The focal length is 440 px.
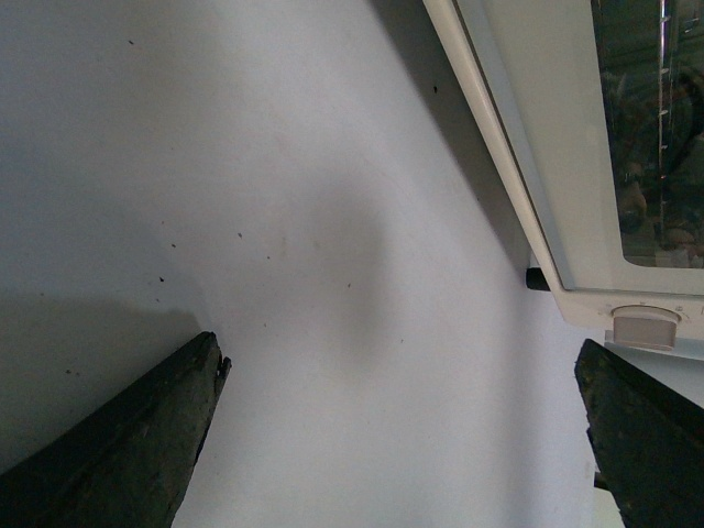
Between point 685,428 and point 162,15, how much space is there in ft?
0.41

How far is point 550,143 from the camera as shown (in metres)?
0.18

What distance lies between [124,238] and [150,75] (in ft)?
0.11

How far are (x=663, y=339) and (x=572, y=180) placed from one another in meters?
0.16

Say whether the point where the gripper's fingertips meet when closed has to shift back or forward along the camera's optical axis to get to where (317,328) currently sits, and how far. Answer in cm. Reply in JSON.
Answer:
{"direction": "forward", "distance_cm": 3.5}

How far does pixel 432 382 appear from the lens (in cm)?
21.1

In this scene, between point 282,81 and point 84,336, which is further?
point 282,81

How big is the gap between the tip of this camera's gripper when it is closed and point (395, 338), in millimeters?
78

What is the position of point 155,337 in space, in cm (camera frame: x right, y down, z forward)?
(-4.2, 1.4, 9.3)

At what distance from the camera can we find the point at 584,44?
135 mm

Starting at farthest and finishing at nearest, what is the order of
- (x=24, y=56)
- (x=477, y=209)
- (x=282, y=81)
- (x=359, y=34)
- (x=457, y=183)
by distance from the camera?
(x=477, y=209)
(x=457, y=183)
(x=359, y=34)
(x=282, y=81)
(x=24, y=56)

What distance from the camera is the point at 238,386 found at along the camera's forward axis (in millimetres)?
111

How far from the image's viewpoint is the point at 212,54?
104 mm

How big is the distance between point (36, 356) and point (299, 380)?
2.75 inches

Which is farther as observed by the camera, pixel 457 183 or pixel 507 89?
pixel 457 183

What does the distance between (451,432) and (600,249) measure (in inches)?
5.10

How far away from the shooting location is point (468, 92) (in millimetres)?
161

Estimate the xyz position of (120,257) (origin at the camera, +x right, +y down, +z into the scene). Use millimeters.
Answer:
(-46, -2, 87)

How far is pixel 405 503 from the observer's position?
187 millimetres

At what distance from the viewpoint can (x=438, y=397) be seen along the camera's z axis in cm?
21.6

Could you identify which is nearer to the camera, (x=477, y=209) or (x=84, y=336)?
(x=84, y=336)

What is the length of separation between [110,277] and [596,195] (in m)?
0.20

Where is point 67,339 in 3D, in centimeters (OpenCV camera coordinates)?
(-5.2, 1.3, 7.9)

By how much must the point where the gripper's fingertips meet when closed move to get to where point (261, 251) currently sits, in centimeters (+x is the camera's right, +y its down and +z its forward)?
(-3.4, -2.3, 1.5)

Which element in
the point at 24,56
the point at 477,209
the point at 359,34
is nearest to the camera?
the point at 24,56

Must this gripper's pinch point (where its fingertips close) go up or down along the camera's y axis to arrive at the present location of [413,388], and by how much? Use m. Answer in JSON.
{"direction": "down", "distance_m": 0.034}

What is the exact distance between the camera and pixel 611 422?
0.09m
